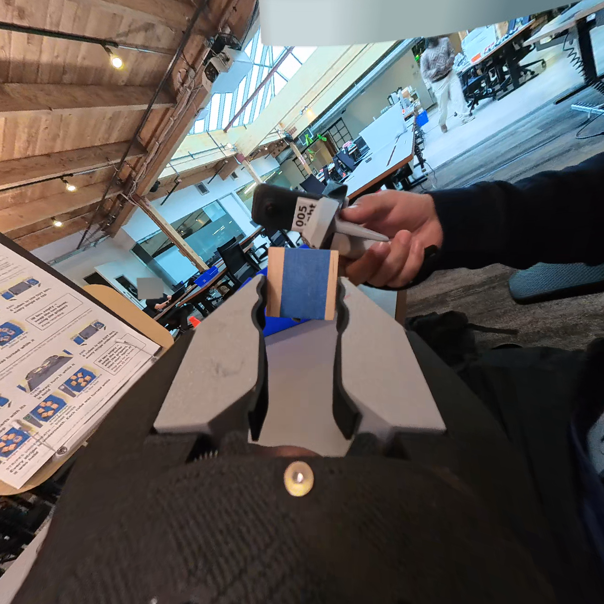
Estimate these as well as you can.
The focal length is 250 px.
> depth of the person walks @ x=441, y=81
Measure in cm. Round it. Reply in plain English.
In camera coordinates, the person walks @ x=441, y=81 has a depth of 405 cm.
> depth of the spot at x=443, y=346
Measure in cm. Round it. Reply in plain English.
In camera coordinates, the spot at x=443, y=346 has a depth of 102 cm.
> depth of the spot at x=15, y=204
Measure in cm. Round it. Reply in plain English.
In camera coordinates, the spot at x=15, y=204 has a depth of 411 cm.
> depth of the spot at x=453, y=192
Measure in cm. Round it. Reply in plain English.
In camera coordinates, the spot at x=453, y=192 has a depth of 26 cm.
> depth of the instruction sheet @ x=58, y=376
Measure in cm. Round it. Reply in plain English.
In camera coordinates, the instruction sheet @ x=58, y=376 has a depth of 46 cm.
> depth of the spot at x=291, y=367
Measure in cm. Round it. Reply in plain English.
In camera coordinates, the spot at x=291, y=367 has a depth of 43 cm.
